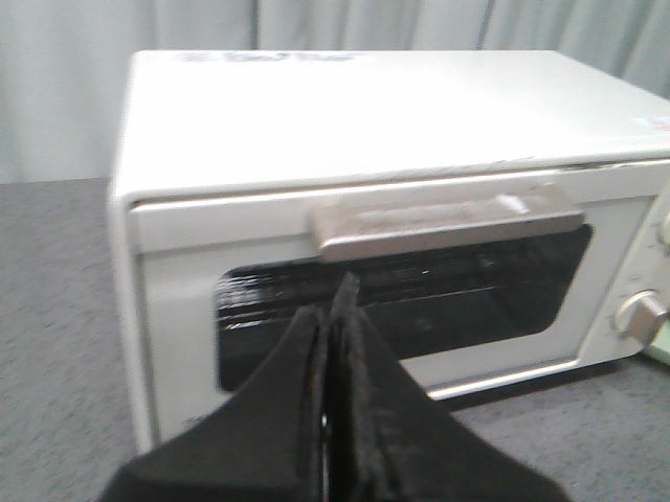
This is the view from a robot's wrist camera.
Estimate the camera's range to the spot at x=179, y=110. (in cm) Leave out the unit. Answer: 28.1
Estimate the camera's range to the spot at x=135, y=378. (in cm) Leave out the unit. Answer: 26.6
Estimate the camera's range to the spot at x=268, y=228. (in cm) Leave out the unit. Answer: 23.5
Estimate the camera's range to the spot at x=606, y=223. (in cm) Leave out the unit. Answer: 31.1
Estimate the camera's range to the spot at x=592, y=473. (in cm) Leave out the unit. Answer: 34.0
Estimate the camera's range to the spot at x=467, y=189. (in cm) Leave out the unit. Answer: 25.3
